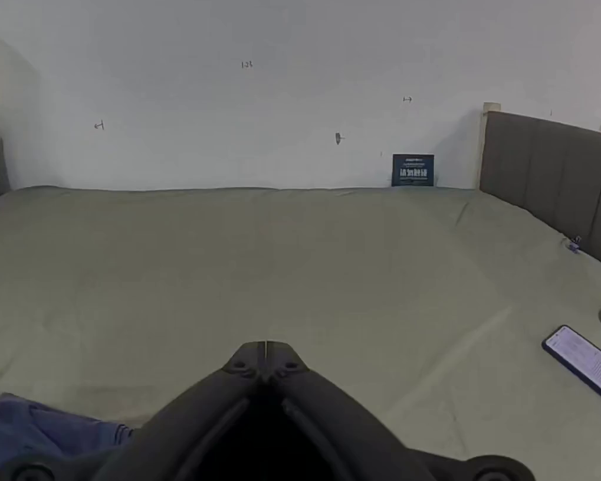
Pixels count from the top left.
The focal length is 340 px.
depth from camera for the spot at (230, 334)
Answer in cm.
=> Roughly 50 cm
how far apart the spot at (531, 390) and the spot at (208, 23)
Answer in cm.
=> Roughly 137 cm
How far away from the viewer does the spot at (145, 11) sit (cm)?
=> Roughly 98 cm
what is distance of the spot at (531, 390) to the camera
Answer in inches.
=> Roughly 15 in
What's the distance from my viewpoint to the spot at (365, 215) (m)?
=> Roughly 0.97 m
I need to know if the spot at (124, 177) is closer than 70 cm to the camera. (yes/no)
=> No
